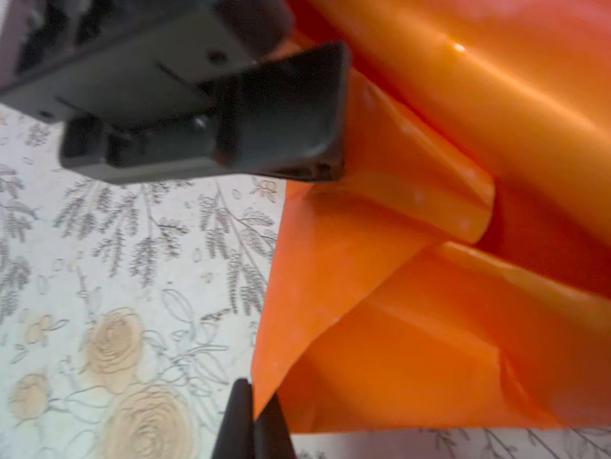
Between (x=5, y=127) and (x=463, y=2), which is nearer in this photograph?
(x=463, y=2)

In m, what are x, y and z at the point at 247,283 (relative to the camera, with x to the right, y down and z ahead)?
(-0.028, 0.023, 0.168)

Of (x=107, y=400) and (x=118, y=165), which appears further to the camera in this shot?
(x=107, y=400)

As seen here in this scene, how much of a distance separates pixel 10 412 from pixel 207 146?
16.2 cm

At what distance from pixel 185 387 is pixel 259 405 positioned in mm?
78

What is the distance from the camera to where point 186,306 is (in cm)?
16.4

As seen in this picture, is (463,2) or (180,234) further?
(180,234)

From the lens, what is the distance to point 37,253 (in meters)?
0.180

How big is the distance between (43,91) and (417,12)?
2.46 inches

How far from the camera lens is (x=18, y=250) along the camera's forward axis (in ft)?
0.594

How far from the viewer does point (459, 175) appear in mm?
74

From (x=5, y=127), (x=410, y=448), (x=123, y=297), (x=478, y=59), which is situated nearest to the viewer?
(x=478, y=59)

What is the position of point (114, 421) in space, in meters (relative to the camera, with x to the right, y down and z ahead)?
(-0.077, 0.071, 0.143)

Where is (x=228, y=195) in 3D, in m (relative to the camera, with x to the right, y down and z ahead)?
(-0.043, -0.018, 0.192)

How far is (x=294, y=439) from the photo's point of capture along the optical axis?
0.459 ft

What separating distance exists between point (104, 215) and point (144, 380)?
8.9 centimetres

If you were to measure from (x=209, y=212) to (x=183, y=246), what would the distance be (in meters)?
0.021

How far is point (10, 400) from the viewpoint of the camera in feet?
0.482

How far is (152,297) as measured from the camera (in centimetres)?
16.6

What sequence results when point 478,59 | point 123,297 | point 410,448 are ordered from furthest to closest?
point 123,297 > point 410,448 > point 478,59

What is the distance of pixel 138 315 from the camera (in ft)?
0.533

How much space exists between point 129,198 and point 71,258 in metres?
0.042

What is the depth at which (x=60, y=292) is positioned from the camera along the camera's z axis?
0.555ft
